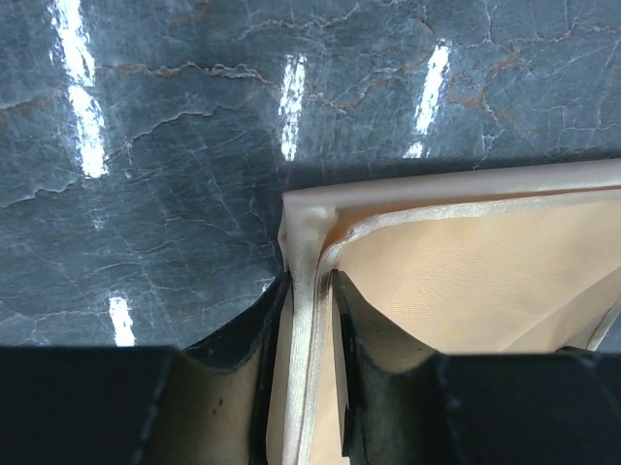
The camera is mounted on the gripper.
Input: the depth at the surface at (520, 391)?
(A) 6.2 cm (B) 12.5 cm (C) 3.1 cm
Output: (C) 3.1 cm
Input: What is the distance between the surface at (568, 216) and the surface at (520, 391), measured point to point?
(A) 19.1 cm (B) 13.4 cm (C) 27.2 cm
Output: (A) 19.1 cm
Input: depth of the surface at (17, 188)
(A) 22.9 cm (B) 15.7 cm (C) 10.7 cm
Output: (C) 10.7 cm
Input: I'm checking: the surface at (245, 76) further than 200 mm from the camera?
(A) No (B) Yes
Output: (A) No
